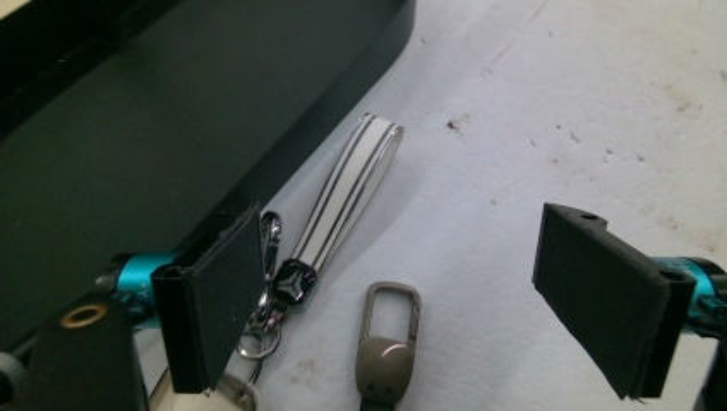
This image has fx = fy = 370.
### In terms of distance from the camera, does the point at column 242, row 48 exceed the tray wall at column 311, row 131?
Yes

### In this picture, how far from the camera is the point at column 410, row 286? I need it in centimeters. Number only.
14.7

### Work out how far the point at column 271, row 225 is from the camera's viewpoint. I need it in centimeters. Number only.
16.0

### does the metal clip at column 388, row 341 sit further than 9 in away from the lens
No

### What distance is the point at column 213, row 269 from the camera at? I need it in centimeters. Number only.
7.1

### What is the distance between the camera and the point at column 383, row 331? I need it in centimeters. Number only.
14.5

